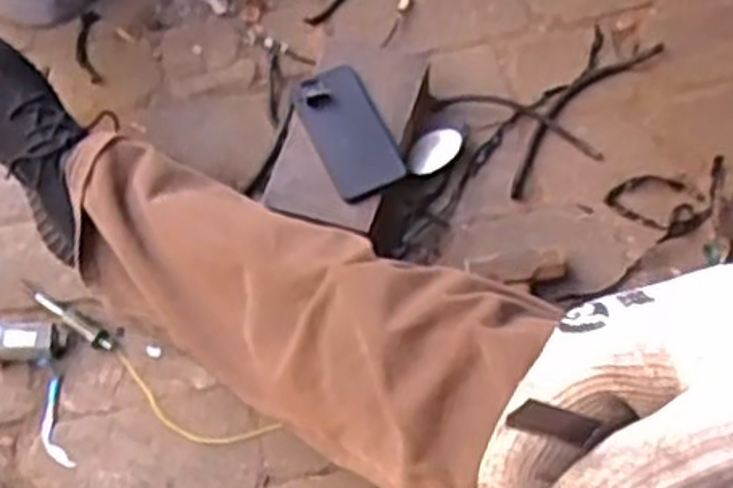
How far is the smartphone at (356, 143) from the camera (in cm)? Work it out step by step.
Opposite edges: (320, 73), (381, 193)
Actual span across the line of sight ≈ 13.7 cm
Span in the image = sqrt((381 - 320)^2 + (193 - 73)^2) = 135 px
Focal length ≈ 980 px
Distance = focal length * actual span / span in the image = 980 * 13.7 / 135 = 99.5 cm
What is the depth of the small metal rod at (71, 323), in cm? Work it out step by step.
Opposite edges: (34, 291), (114, 349)
Actual span across the line of sight ≈ 10.0 cm
Span in the image = sqrt((114 - 34)^2 + (349 - 291)^2) = 99 px
Distance = focal length * actual span / span in the image = 980 * 10.0 / 99 = 99.0 cm
